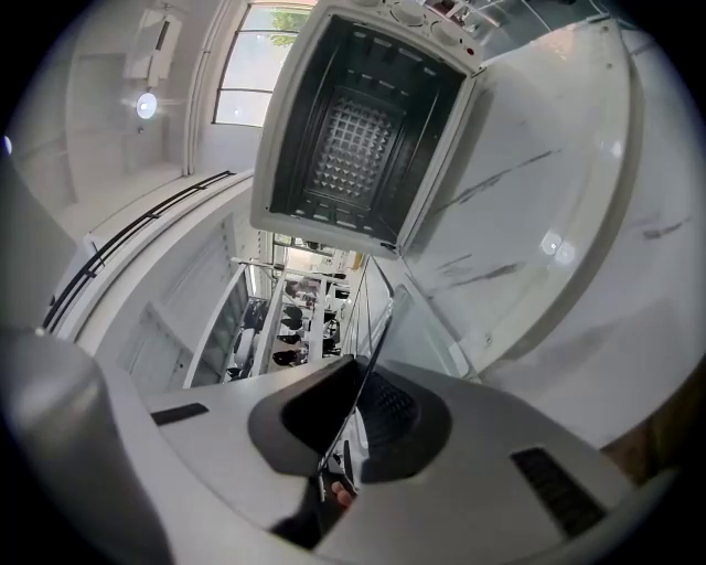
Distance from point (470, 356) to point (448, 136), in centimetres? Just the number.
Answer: 28.6
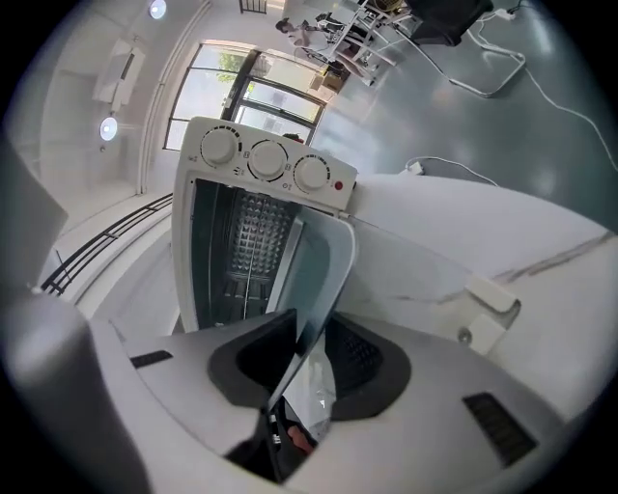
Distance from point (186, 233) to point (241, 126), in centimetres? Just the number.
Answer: 16.5
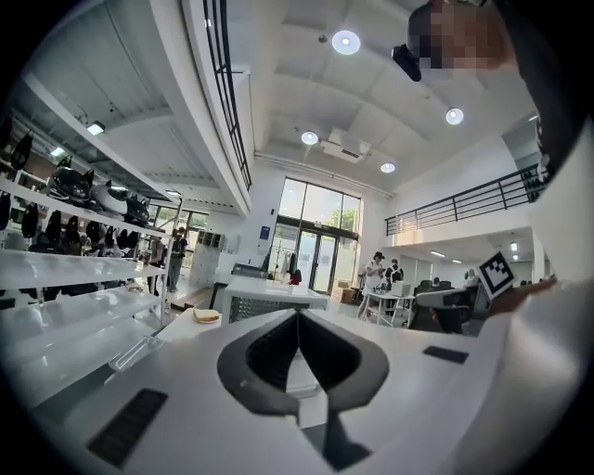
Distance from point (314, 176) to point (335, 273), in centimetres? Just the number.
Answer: 404.0
